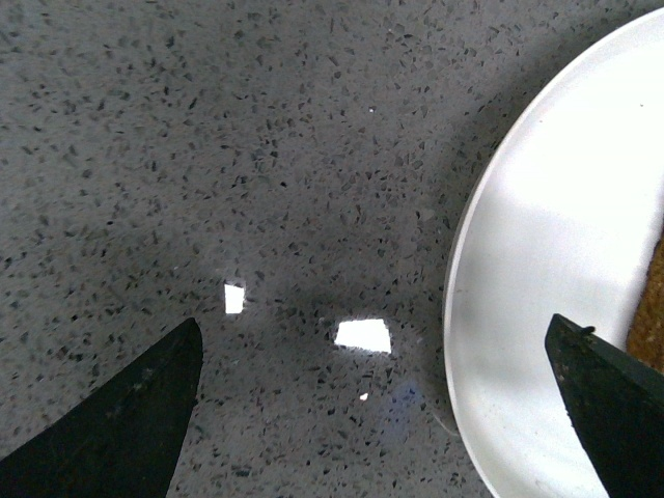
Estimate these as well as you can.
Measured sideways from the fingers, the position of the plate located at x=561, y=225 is 6.5 cm to the right.
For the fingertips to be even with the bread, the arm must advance 2.5 cm.
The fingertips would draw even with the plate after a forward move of 4.1 cm.
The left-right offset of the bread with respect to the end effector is 9.3 cm to the right.
